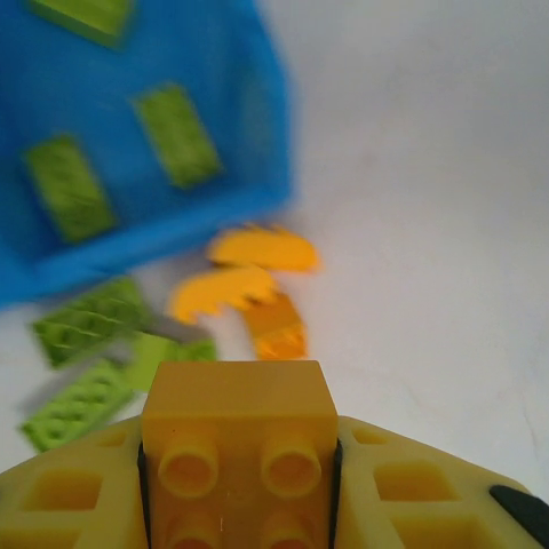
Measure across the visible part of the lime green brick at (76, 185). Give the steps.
Actual span ≈ 3.5 cm
Endpoints: (43, 202), (95, 176)
Span in the image = sqrt((95 - 43)^2 + (202 - 176)^2) = 58 px
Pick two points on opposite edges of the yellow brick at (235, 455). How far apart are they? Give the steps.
Actual span ≈ 3.0 cm
Endpoints: (146, 455), (333, 455)
Span in the image = 333 - 146 = 187 px
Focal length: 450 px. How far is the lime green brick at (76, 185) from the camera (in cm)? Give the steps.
Depth = focal length * actual span / span in the image = 450 * 3.5 / 58 = 27.2 cm
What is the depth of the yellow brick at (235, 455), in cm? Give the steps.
Depth = focal length * actual span / span in the image = 450 * 3.0 / 187 = 7.2 cm
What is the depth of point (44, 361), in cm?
27.6
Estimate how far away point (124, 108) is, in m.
0.294
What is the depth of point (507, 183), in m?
0.311
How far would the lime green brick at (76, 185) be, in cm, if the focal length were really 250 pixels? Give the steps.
Depth = focal length * actual span / span in the image = 250 * 3.5 / 58 = 15.1 cm
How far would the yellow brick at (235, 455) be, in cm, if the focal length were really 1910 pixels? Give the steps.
Depth = focal length * actual span / span in the image = 1910 * 3.0 / 187 = 30.6 cm
